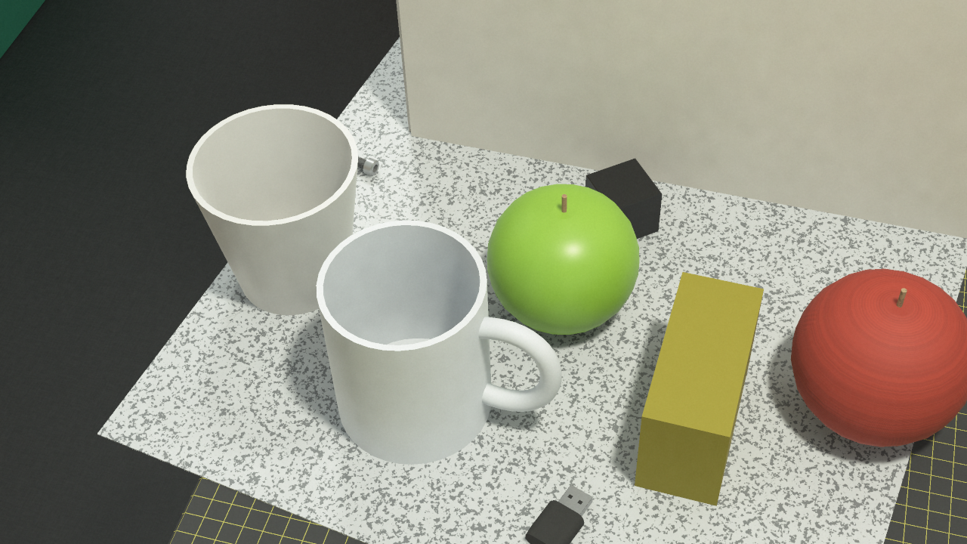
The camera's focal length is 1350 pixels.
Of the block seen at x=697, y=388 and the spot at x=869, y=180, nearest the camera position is the block seen at x=697, y=388.
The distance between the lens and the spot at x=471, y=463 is 63.7 cm.
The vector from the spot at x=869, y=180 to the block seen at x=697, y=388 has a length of 18.8 cm.
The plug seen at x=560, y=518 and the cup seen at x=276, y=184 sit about 23.7 cm from each other.
